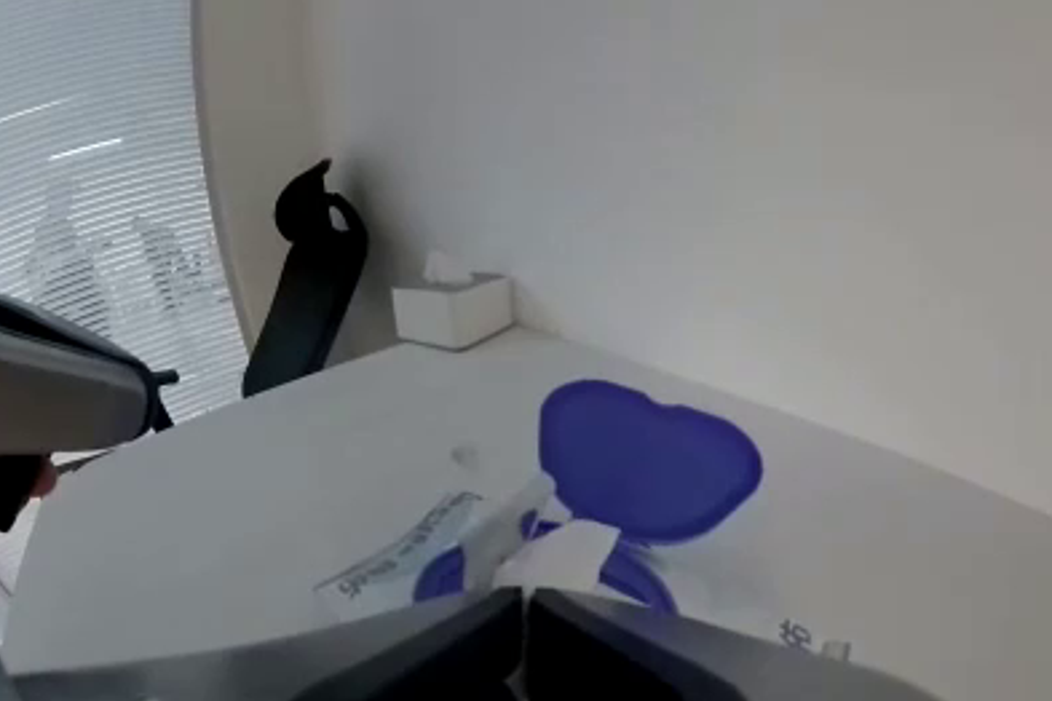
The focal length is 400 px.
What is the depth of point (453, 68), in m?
0.45
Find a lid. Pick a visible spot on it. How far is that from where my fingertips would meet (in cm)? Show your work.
Where the fingertips would meet: pixel (505, 586), depth ≈ 10.7 cm
Lid: pixel (651, 458), depth ≈ 19.0 cm
Forward = object depth - fingertip depth = 19.0 - 10.7 = 8.3 cm
Right of the fingertips ≈ 6.6 cm
Down from the fingertips ≈ -2.3 cm
Straight-line distance = sqrt(forward^2 + right^2 + down^2) = sqrt(8.3^2 + 6.6^2 + (-2.3)^2) = 10.9 cm
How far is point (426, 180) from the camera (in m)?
0.58
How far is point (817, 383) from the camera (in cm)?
30.0
